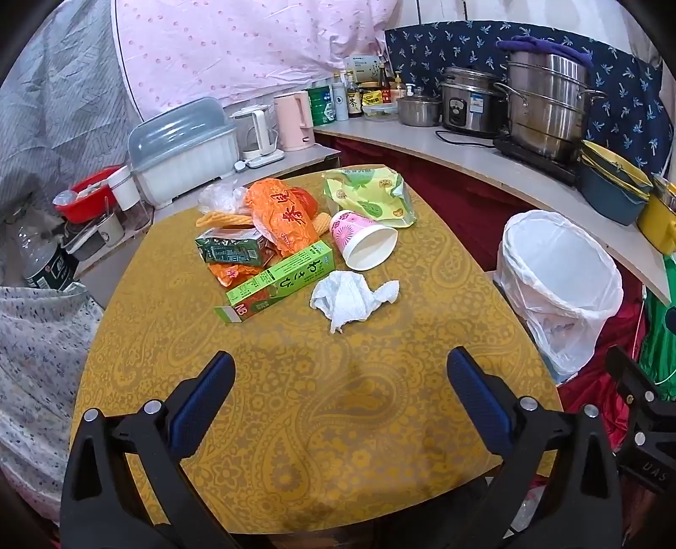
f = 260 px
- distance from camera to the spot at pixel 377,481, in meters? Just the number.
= 0.170
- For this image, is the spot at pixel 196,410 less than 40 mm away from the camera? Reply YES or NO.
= NO
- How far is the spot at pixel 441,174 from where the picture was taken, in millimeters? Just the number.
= 704
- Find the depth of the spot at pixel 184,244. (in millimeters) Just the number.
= 489
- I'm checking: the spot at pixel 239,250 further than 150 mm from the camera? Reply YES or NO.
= YES
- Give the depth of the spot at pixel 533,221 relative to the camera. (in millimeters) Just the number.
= 382
